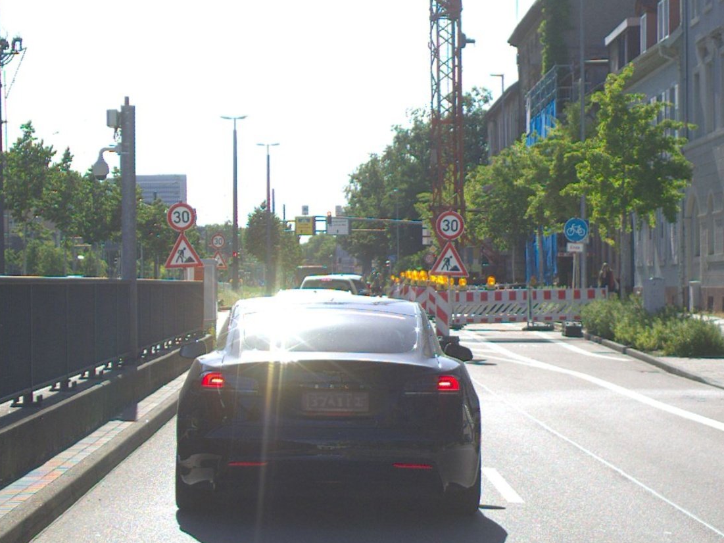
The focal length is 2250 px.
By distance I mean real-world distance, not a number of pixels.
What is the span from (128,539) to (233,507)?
116 centimetres

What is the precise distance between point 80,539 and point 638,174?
43.5 metres

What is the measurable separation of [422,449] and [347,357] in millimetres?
728

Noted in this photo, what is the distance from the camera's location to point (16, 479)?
14.4 meters

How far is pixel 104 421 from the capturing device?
64.9ft

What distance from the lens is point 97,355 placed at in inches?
828

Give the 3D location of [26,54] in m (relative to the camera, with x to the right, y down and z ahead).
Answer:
(-9.61, -6.18, 64.68)

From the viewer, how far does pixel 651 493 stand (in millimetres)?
16955

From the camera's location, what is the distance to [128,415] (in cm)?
2182

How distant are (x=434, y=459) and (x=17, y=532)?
8.75 ft

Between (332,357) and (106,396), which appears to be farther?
(106,396)

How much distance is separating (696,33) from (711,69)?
1412 mm

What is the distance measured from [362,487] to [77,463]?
368cm

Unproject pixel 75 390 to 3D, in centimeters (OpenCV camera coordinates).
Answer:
(-254, 105, 1993)

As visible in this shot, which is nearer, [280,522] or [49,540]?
[49,540]

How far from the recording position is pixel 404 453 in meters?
13.6

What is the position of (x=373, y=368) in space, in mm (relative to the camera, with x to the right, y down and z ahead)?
(66, 580, 13556)

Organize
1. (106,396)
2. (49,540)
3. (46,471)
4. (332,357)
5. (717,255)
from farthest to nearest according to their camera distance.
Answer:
1. (717,255)
2. (106,396)
3. (46,471)
4. (332,357)
5. (49,540)

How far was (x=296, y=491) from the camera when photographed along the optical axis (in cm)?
1357

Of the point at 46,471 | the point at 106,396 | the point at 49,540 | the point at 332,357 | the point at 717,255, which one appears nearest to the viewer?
the point at 49,540

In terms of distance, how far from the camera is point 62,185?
69.6m

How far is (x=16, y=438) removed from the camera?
14.5m

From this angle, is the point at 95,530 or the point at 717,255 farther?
the point at 717,255
